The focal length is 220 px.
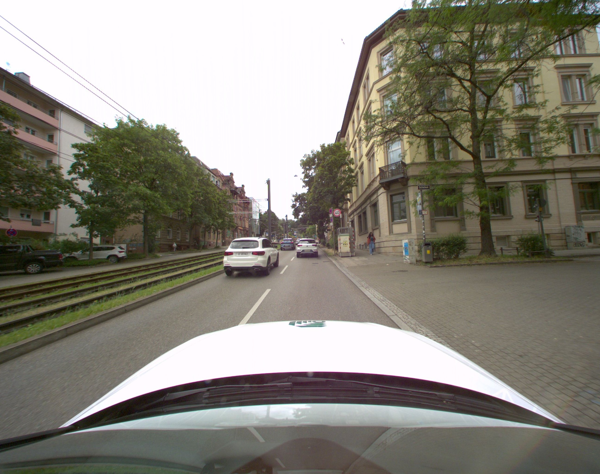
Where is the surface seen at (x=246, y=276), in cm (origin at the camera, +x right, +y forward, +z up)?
(-245, 958, -171)

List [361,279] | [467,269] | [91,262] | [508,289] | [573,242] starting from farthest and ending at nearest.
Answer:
[91,262]
[573,242]
[467,269]
[361,279]
[508,289]

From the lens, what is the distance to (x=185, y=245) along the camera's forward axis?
42058 millimetres

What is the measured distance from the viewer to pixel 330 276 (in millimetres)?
9223

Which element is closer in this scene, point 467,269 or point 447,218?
point 467,269

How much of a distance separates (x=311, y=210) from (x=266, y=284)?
27.3 meters

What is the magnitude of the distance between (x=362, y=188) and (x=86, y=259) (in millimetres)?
25029

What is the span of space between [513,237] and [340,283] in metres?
13.3

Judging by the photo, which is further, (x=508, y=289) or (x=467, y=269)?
(x=467, y=269)

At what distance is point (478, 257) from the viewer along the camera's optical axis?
34.1 ft

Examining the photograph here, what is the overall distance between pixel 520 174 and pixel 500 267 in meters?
9.58

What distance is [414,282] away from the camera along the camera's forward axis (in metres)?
6.99

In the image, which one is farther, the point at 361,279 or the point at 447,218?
the point at 447,218

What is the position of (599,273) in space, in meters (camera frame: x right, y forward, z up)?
(8.57, 6.52, -1.08)

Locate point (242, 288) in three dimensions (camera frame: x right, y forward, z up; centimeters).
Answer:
(-196, 717, -168)

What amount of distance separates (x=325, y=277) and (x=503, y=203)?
13.6m

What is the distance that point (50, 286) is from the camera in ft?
27.6

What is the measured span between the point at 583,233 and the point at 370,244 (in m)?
12.1

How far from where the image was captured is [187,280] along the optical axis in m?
7.98

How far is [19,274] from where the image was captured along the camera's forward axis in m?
14.5

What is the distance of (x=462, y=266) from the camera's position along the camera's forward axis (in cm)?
936

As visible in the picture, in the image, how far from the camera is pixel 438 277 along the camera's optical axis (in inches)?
296

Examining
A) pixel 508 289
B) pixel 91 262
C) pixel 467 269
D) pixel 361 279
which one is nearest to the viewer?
pixel 508 289
